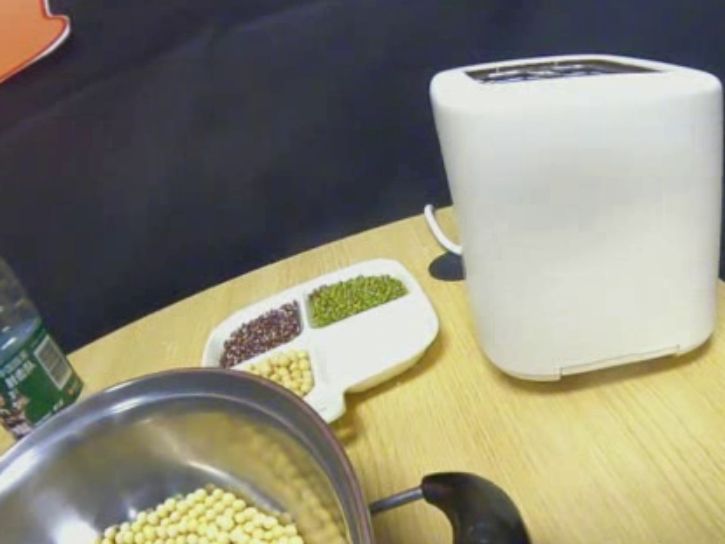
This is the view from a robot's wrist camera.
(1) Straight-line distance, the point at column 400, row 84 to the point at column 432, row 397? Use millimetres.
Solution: Around 439 millimetres, point to point.
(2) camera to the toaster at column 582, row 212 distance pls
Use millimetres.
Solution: Looks like 215 millimetres.
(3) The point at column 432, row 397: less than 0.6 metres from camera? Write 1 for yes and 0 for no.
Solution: 1
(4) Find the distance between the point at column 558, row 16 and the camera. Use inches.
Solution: Somewhere near 22.1 inches.
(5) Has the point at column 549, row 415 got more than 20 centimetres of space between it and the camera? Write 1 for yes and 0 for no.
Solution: 1
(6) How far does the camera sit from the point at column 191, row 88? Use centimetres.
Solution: Close to 56.8 centimetres.
